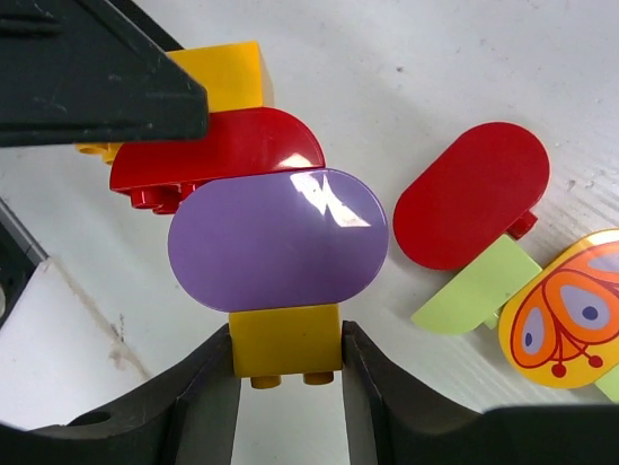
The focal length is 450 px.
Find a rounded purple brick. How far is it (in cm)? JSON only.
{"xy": [294, 237], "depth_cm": 12.3}
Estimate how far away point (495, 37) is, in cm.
19.5
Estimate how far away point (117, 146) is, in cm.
12.8
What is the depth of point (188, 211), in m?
0.125
